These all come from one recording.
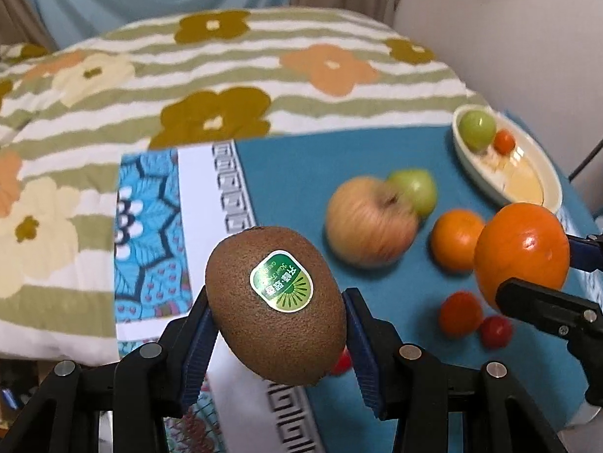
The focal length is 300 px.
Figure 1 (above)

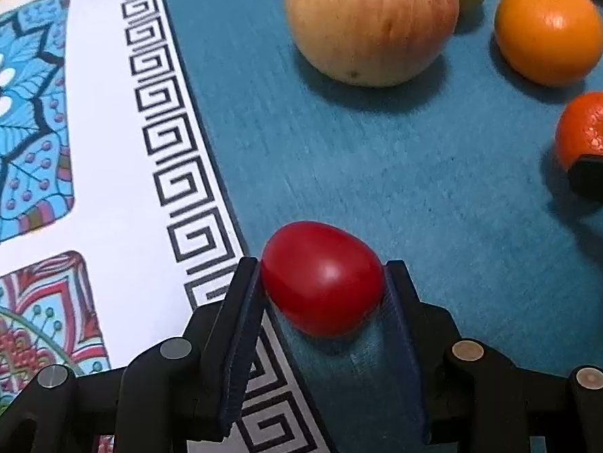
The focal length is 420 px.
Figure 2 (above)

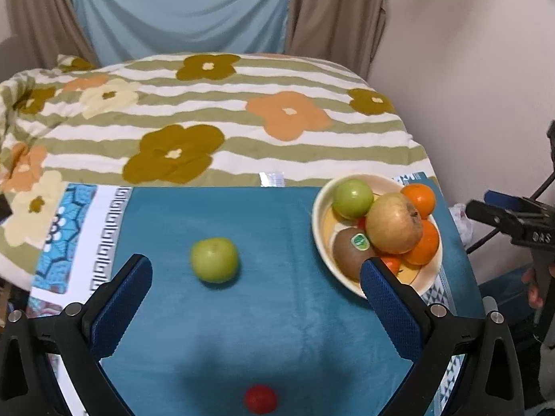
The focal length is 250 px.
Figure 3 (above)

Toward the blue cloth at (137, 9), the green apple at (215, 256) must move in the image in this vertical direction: up.
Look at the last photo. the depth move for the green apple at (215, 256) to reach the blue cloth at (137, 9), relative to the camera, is farther
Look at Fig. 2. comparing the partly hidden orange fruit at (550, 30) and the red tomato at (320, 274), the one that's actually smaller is the red tomato.
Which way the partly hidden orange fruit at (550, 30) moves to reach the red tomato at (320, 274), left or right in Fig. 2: left.
